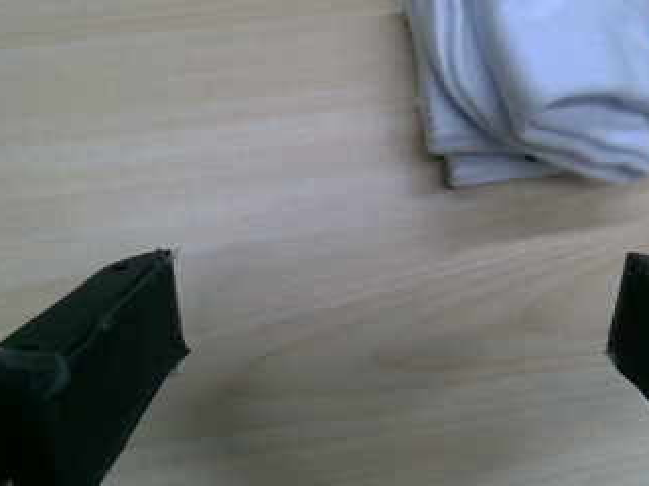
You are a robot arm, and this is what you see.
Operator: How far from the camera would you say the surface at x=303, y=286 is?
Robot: 13 cm.
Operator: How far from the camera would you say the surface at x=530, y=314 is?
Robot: 12 cm.
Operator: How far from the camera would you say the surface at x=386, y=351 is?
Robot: 12 cm.
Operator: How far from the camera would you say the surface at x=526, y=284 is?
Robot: 13 cm.
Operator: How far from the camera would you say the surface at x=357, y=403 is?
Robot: 12 cm.
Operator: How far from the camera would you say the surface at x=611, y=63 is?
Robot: 11 cm.
